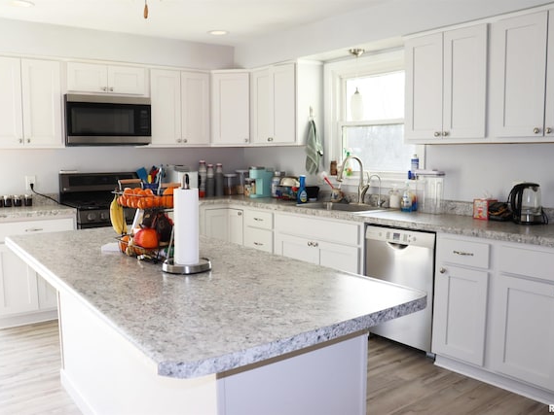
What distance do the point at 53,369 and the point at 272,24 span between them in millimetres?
3156

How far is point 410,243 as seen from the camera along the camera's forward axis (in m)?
3.37

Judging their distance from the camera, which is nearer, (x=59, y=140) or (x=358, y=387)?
(x=358, y=387)

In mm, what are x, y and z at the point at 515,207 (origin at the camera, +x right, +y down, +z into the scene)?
(1443, 0, 3209)

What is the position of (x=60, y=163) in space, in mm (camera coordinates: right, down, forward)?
(-1920, -389, 4646)

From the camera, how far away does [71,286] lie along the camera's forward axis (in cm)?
180

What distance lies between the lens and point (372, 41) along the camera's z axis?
155 inches

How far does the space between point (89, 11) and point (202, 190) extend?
1.96 m

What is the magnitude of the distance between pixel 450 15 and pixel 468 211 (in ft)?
4.30

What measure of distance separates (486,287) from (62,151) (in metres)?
3.63

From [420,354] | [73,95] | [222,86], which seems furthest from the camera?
[222,86]

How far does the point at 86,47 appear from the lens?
4.46 meters

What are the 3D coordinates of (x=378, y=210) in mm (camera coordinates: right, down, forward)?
(766, 22, 3999)

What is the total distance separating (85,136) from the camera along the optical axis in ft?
14.4

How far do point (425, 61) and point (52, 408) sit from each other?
3.10m

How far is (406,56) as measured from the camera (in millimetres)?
3687

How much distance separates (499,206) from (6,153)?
3880 millimetres

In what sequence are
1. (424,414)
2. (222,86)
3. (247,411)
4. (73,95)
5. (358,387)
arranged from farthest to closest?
(222,86) > (73,95) > (424,414) > (358,387) > (247,411)

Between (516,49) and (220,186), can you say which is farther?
(220,186)

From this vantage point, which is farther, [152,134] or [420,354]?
[152,134]

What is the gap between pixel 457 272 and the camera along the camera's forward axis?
3.13 meters

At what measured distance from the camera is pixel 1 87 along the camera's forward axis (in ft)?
13.4

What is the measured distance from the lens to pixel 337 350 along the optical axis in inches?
68.0
